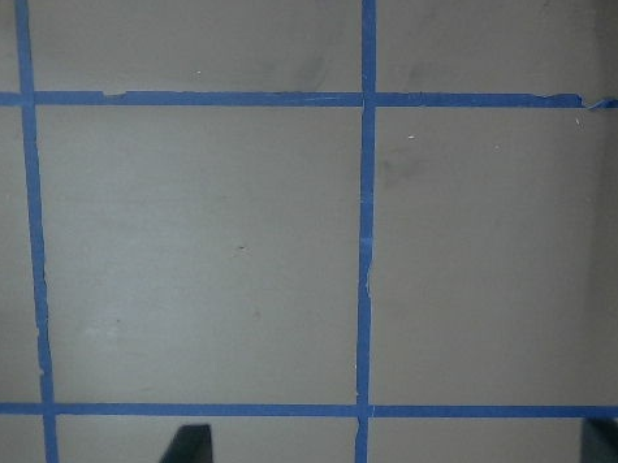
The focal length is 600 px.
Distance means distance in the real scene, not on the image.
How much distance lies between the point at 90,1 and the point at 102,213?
0.15 m

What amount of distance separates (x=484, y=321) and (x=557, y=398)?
87 millimetres

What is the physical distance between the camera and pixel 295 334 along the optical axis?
18.41 inches

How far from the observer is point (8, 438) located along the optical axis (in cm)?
50.2

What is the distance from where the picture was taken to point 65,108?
0.45m

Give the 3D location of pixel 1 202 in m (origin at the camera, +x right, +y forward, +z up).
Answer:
(-0.227, 0.462, 0.022)

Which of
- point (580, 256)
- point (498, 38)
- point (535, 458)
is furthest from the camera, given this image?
point (535, 458)

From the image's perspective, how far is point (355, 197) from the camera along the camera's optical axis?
1.454 feet

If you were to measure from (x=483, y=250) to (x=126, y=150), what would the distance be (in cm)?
27.3

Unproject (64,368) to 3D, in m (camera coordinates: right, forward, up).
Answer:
(-0.189, 0.486, -0.106)

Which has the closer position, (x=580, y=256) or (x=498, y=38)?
(x=498, y=38)

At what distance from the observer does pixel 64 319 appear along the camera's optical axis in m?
0.48

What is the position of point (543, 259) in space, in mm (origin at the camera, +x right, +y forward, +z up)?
(176, 443, -21)

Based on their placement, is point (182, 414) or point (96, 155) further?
point (182, 414)

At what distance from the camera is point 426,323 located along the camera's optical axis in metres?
0.46

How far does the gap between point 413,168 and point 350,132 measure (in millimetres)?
53

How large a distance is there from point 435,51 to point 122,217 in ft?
0.85

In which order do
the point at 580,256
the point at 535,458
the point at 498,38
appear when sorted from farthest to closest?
the point at 535,458 > the point at 580,256 > the point at 498,38

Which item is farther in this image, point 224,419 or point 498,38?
point 224,419

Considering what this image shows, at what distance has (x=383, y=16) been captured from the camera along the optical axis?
1.366 ft

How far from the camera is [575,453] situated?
1.548 feet

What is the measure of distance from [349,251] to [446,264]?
0.244 ft

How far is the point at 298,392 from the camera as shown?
477 millimetres
